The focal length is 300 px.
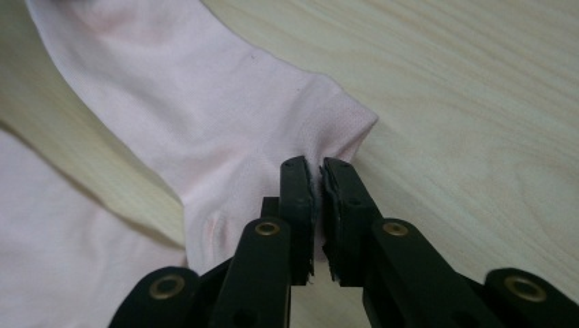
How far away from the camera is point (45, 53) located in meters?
0.17

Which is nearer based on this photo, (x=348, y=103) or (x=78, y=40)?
(x=348, y=103)

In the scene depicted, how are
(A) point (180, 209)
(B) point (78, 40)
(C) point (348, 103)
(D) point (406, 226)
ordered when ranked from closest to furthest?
1. (D) point (406, 226)
2. (C) point (348, 103)
3. (A) point (180, 209)
4. (B) point (78, 40)

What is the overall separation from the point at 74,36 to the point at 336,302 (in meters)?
0.18

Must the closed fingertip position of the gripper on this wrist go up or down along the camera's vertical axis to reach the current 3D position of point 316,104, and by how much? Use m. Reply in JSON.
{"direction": "up", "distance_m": 0.028}

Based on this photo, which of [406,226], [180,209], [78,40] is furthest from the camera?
[78,40]

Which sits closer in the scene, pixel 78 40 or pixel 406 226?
pixel 406 226

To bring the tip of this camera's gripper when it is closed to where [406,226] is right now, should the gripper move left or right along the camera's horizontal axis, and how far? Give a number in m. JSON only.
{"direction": "right", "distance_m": 0.019}

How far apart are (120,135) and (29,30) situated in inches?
4.41

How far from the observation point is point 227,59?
146mm

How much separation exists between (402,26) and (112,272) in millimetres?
175

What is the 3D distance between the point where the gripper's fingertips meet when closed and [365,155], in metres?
0.04

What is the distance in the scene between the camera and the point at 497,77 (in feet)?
0.47

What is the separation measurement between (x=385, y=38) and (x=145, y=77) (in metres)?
0.12

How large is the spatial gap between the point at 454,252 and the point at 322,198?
7.6 cm

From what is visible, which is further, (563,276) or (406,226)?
(563,276)

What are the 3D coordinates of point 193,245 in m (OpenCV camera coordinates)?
(-0.036, 0.031, 0.111)

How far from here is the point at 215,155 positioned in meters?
0.12

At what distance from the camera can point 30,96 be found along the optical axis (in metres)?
0.16

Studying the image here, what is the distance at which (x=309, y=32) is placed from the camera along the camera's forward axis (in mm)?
157

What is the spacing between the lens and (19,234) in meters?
0.13

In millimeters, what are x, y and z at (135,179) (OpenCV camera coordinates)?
(-74, 8, 143)

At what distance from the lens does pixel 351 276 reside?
0.255ft

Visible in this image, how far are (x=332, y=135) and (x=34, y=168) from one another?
147 mm

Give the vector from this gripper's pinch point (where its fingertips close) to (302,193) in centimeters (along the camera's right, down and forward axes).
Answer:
(-0.5, 0.1, -3.3)

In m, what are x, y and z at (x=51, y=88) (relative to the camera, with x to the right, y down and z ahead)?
(-0.133, -0.042, 0.164)

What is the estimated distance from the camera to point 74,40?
14.7cm
